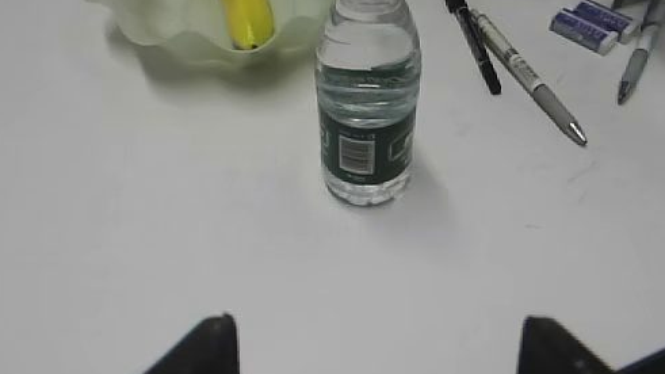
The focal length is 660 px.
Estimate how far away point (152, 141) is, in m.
0.46
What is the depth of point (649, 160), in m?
0.45
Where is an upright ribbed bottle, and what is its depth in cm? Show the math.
Pixel: (366, 88)
Endpoints: (316, 65), (420, 71)
Size in pixels = sqrt((420 - 316)^2 + (71 - 65)^2) = 104 px
Actual size: about 5.6 cm
Depth = focal length * actual size / size in pixels = 660 * 5.6 / 104 = 35.5 cm
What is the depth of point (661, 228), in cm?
41.7
